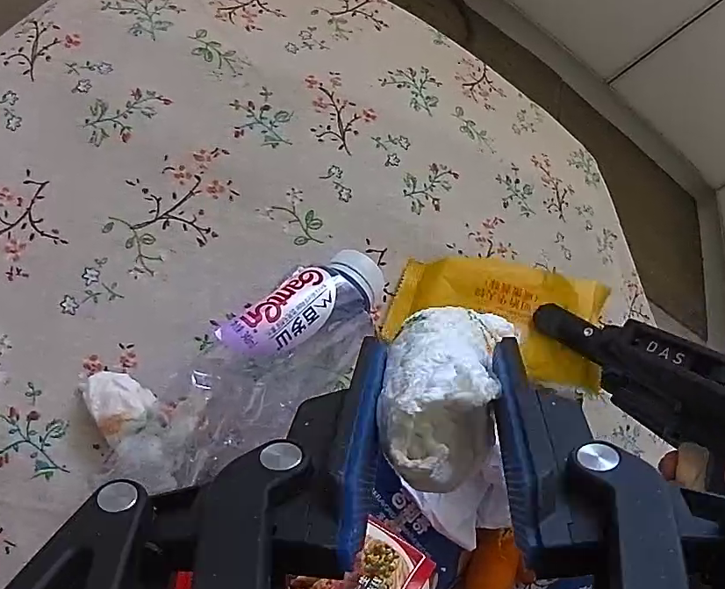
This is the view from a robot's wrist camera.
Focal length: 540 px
Query: For the point at [130, 281] and the point at [388, 421], whose distance to the camera is larger?
Result: The point at [130, 281]
Query: From where this photo was taken, how far away is the point at [627, 61]?
Result: 878 millimetres
Query: How distant is the point at [614, 36] from the point at [627, 61]?
Result: 62 millimetres
Query: Estimate how far from the lens the point at [614, 36] is.
Result: 843 millimetres
Query: How much farther from the camera is the point at [640, 203] than the point at [159, 355]?
Result: 744 millimetres
Query: What's the depth to the point at [232, 221]?
Result: 291 millimetres
Query: Compute the norm of the vector from the point at [640, 203] to the point at [232, 221].
Result: 963 millimetres
